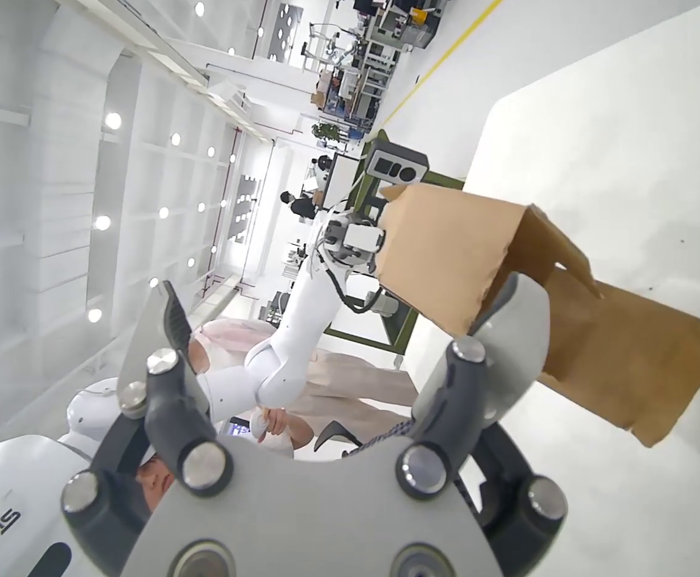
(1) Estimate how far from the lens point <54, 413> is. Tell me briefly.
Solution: Point <54, 413> lies at roughly 344 cm from the camera.
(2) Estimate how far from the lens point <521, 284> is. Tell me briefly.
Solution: Point <521, 284> lies at roughly 9 cm from the camera.
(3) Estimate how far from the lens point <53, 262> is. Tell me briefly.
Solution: Point <53, 262> lies at roughly 325 cm from the camera.
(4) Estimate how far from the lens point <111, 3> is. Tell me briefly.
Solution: Point <111, 3> lies at roughly 263 cm from the camera.
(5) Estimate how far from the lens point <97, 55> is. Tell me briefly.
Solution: Point <97, 55> lies at roughly 312 cm from the camera.
